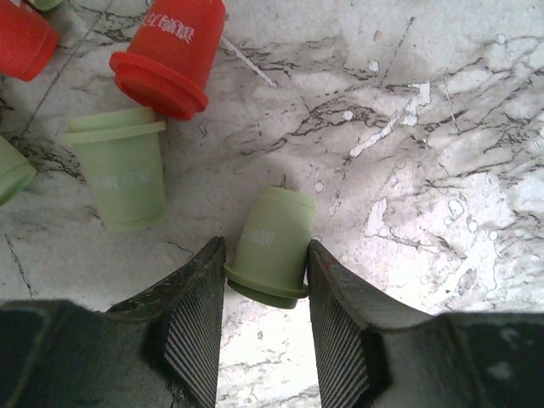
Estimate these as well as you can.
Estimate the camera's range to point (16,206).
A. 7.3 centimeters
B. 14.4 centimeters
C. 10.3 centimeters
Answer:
B. 14.4 centimeters
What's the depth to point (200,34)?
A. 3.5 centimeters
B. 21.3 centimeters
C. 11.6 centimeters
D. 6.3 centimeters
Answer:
C. 11.6 centimeters
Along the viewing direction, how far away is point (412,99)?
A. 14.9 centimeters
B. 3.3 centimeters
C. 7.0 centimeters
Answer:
A. 14.9 centimeters
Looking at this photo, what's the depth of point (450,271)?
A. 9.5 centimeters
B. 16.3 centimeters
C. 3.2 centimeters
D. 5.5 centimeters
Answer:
B. 16.3 centimeters
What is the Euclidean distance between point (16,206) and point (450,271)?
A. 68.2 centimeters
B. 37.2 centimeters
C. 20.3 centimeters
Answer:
C. 20.3 centimeters
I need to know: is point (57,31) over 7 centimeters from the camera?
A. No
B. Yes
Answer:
B. Yes
